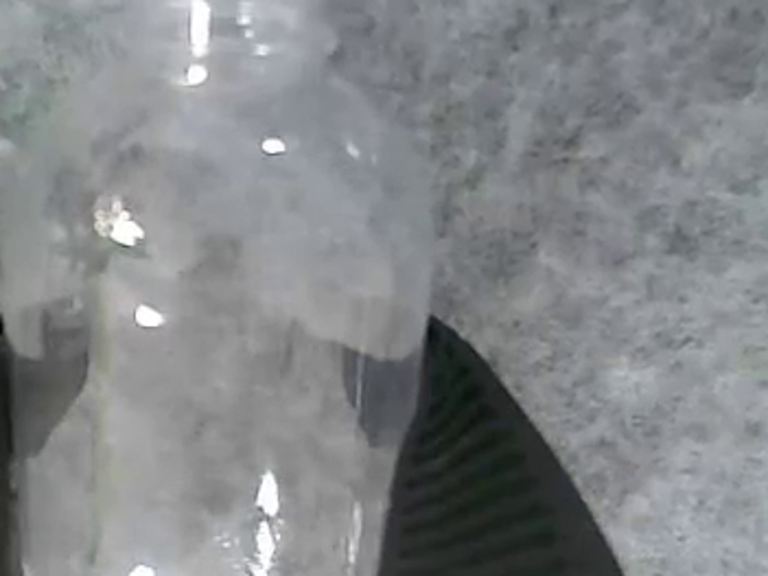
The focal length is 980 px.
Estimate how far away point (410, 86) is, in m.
0.117
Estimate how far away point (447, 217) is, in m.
0.122
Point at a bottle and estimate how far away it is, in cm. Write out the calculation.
Pixel: (217, 244)
Endpoints: (5, 293), (427, 293)
Apparent size = 427 - 5 = 422 px
Physical size ≈ 5.1 cm
Distance = focal length * physical size / apparent size = 980 * 5.1 / 422 = 11.8 cm
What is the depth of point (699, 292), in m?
0.129
